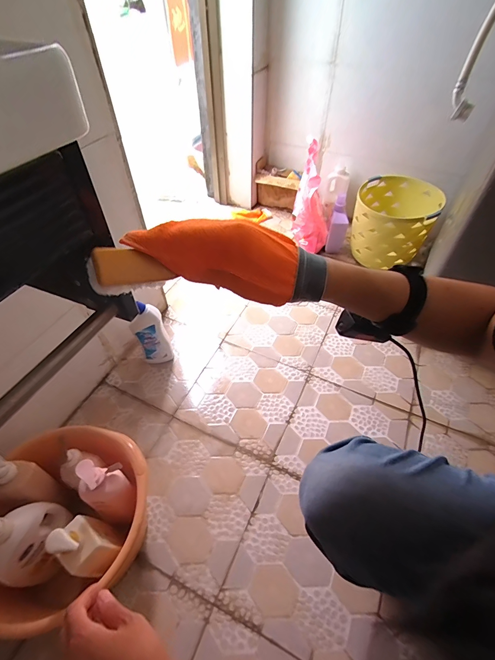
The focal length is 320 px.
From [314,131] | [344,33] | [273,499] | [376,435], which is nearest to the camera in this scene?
[273,499]

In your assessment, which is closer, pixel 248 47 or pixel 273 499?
pixel 273 499

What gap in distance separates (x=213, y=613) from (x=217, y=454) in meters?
0.317

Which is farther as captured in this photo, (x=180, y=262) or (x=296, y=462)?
(x=296, y=462)

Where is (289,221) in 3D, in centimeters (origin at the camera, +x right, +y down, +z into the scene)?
(20.0, -52.1, 154.9)

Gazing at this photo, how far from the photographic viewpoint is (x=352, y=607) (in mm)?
653

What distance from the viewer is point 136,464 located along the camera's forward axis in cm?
66.5

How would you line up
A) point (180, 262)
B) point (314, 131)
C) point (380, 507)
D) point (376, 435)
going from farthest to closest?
1. point (314, 131)
2. point (376, 435)
3. point (380, 507)
4. point (180, 262)

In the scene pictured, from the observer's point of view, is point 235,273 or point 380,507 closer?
point 235,273

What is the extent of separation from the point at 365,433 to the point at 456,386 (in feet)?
1.096

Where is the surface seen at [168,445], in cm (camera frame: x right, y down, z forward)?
(-21.3, 31.0, 86.5)

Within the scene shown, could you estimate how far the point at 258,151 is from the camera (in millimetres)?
1474

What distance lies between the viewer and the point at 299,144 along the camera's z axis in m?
1.448

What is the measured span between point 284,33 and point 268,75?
13.1 centimetres

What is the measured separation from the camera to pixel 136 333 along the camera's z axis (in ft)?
3.041

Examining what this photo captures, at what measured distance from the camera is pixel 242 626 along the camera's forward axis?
64.0cm

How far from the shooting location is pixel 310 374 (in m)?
1.022

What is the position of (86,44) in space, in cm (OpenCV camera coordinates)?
(-30.6, -54.4, 61.6)

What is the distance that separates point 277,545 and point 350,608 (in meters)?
0.177

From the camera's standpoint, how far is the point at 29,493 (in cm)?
62.8

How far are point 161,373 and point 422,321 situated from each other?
0.813 meters

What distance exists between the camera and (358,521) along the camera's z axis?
0.372 metres

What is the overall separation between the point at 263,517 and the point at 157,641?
47.3 cm
